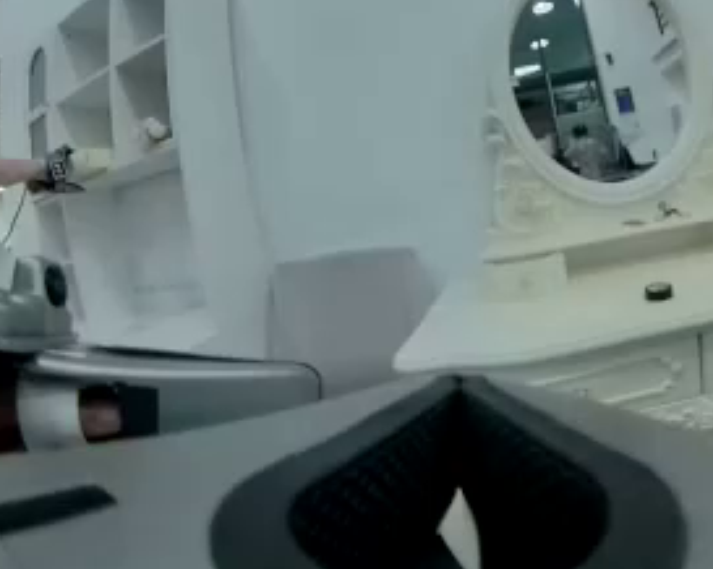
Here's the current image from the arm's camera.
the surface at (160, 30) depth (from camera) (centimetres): 113.2
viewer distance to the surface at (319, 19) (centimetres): 98.5
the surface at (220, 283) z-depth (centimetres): 113.0
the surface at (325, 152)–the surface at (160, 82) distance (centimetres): 61.3
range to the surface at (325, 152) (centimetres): 108.9
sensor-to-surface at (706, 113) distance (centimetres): 60.8
